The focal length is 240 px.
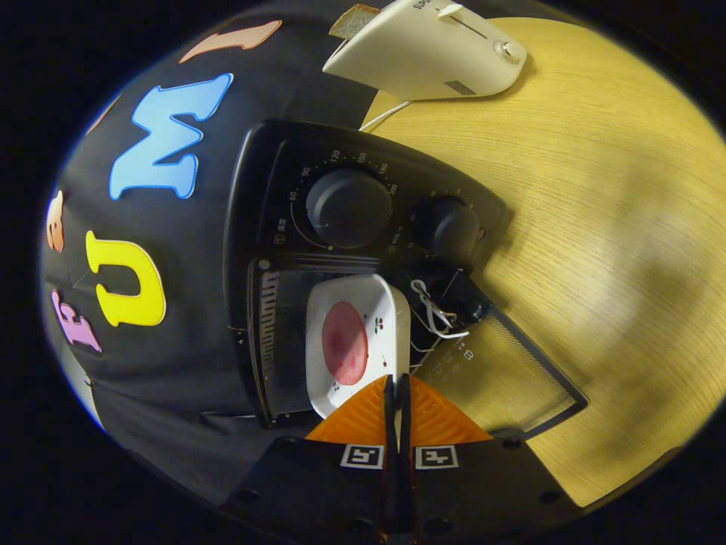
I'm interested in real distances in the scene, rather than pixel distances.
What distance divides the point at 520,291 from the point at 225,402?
1027mm

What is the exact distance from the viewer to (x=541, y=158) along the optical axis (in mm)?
130

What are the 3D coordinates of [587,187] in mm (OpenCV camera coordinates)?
(146, -69, 99)

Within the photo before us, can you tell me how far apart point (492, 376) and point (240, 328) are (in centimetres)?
19.2

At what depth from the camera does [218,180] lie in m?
0.425

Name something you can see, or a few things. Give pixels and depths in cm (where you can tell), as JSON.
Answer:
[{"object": "bent wire hook", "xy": [435, 310]}, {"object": "black toaster oven", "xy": [269, 197], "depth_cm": 9.3}, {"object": "white pop-up toaster", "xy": [429, 53]}, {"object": "white square plate", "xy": [383, 303]}, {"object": "wooden table", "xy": [610, 228]}]

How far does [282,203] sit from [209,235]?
0.501m

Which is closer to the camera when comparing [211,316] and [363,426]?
[363,426]

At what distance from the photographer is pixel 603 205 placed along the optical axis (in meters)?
0.090

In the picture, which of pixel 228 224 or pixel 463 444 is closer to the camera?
pixel 463 444

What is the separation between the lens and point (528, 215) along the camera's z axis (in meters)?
0.146

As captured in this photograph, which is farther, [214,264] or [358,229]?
[214,264]

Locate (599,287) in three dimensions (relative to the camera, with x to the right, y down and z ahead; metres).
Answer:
(0.141, 0.010, 0.094)

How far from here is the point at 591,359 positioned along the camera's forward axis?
0.091 meters

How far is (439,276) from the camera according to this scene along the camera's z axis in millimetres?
163

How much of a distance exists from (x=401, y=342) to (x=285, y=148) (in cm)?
12.6

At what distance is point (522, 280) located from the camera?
5.88 inches

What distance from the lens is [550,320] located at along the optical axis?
0.411 ft
